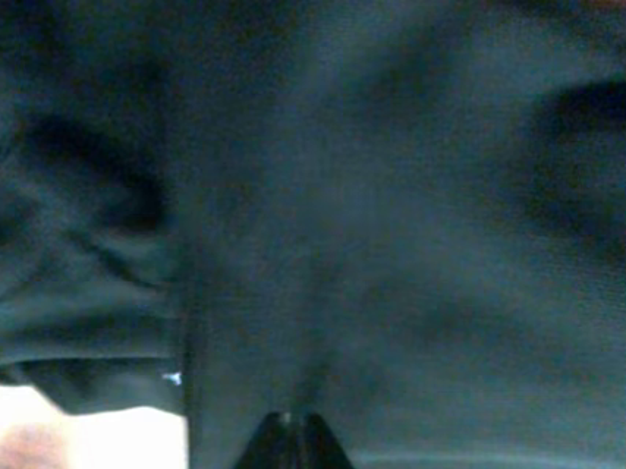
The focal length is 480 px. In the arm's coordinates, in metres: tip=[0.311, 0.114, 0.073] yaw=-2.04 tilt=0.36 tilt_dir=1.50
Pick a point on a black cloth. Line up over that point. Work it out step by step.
Black cloth: at (392, 210)
Spot straight below the gripper: (368, 253)
Gap right in the image ≈ 0.005 m
Gap up in the image ≈ 0.017 m
Image right, in the arm's axes = (cos(yaw), sin(yaw)) = (cos(-2.04), sin(-2.04)) = (-0.452, -0.892)
Image up, in the arm's axes = (-sin(yaw), cos(yaw)) = (0.892, -0.452)
Move = gap right * image right + gap up * image up = 0.005 * (-0.452, -0.892) + 0.017 * (0.892, -0.452) = (0.013, -0.012) m
Target = tip + move = (0.311, 0.114) + (0.013, -0.012) = (0.324, 0.102) m
Length of the move = sqrt(0.013^2 + (-0.012)^2) = 0.018 m
Lined up to begin with (within 0.02 m)? 0.018 < 0.02, so yes
